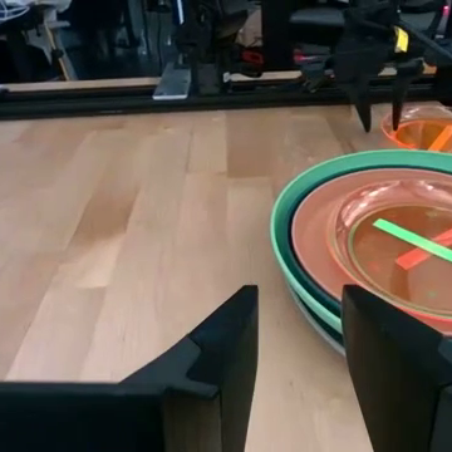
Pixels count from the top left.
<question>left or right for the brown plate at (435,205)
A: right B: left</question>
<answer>A</answer>
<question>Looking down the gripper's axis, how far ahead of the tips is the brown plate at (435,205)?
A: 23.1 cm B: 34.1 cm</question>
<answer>A</answer>
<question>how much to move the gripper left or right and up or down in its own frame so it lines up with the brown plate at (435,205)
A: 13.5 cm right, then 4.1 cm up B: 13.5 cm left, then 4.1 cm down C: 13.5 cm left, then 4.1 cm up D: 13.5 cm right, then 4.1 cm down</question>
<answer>D</answer>
